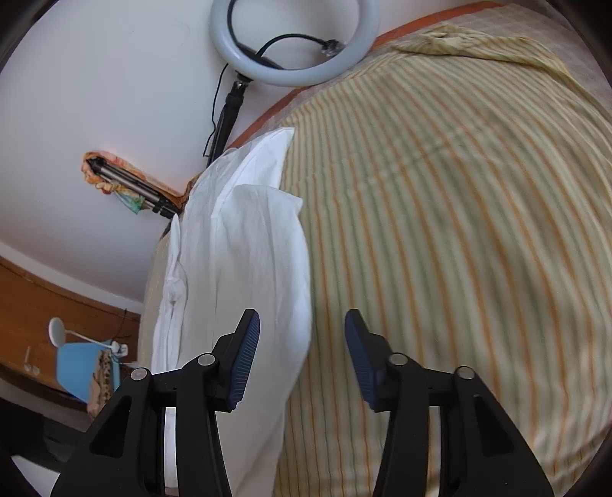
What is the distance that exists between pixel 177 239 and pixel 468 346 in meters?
0.42

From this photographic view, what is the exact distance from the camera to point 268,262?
15.2 centimetres

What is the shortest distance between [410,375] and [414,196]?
0.302 feet

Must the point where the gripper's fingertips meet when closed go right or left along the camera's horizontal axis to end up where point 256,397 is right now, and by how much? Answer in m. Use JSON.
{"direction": "left", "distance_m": 0.032}

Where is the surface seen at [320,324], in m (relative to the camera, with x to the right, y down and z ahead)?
(0.010, 0.040, 0.130)

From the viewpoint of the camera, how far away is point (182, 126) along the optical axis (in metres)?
0.37

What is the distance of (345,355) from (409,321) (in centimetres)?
3.8

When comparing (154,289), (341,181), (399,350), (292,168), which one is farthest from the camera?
(154,289)

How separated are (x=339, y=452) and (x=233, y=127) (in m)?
0.48

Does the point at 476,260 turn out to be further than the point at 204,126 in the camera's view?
No

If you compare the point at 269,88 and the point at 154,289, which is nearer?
the point at 269,88

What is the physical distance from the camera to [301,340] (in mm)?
123

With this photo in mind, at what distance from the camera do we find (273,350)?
132mm

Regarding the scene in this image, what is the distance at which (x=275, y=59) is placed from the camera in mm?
268

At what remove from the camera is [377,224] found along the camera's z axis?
0.13 metres

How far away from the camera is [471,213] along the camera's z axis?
0.09 metres

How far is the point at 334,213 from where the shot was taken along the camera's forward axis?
0.505 feet

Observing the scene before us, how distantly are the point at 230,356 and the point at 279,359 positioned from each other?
2.25 inches

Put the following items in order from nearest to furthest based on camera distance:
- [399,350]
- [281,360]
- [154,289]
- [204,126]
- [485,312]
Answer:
[485,312] → [399,350] → [281,360] → [204,126] → [154,289]

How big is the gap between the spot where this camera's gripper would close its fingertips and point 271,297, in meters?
0.03

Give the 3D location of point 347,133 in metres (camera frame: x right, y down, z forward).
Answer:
(0.038, -0.102, 0.177)

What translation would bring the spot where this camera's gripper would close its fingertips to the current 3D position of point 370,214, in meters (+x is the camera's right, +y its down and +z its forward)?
(0.039, -0.059, 0.004)

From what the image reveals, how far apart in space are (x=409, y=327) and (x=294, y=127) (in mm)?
245

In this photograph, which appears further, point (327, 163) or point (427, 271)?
point (327, 163)

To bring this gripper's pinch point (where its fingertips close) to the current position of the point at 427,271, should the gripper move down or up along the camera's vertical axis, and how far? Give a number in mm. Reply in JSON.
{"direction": "up", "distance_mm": 28}

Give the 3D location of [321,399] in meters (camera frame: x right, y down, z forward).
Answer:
(0.010, 0.079, 0.108)

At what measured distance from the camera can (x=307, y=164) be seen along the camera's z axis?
0.20 metres
